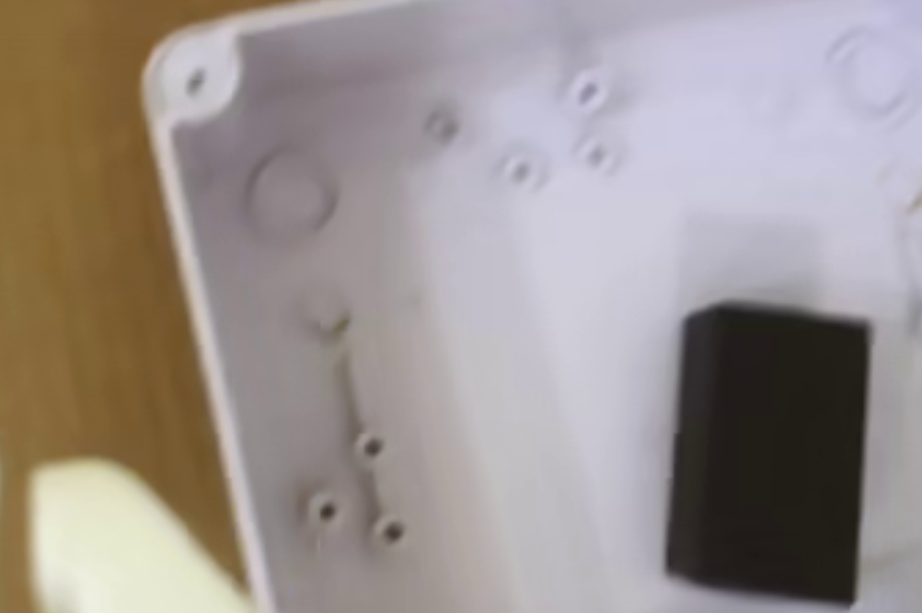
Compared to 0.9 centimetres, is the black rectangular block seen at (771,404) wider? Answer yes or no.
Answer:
Yes
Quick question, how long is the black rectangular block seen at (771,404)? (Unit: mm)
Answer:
34
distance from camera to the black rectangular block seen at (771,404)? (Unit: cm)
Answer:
28.0
